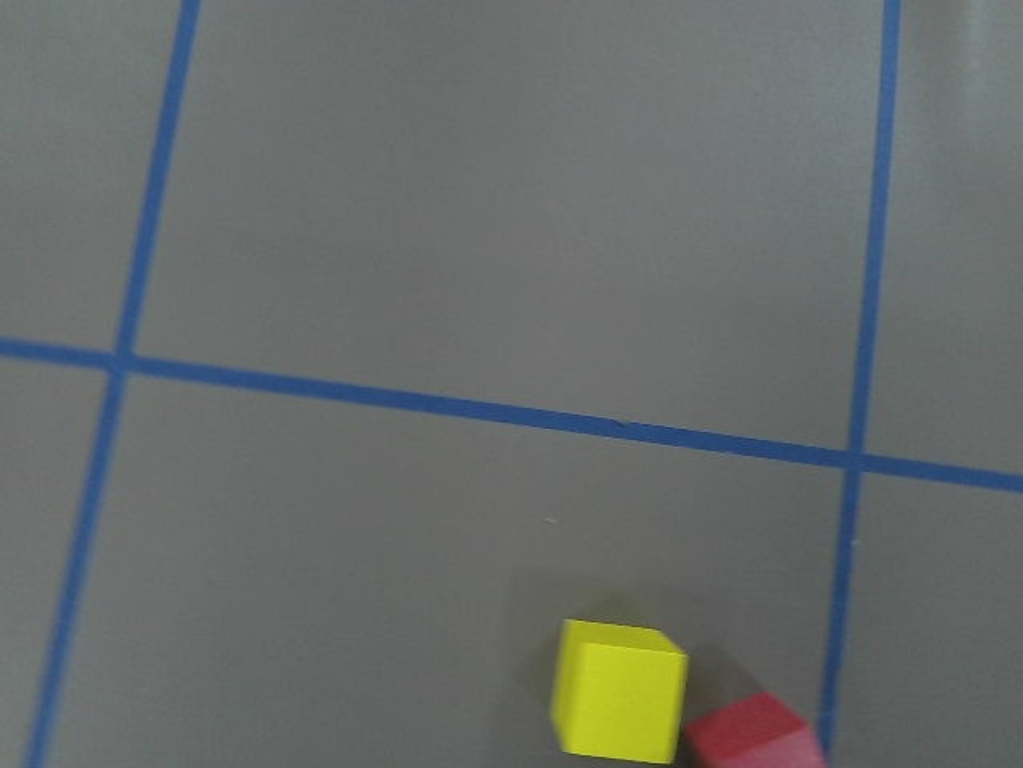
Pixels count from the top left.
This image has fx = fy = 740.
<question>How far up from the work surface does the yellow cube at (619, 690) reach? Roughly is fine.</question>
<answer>2 inches</answer>
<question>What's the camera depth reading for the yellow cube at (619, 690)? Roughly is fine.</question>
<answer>13 inches</answer>
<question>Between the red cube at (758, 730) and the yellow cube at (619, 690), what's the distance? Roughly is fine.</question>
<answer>3 inches</answer>
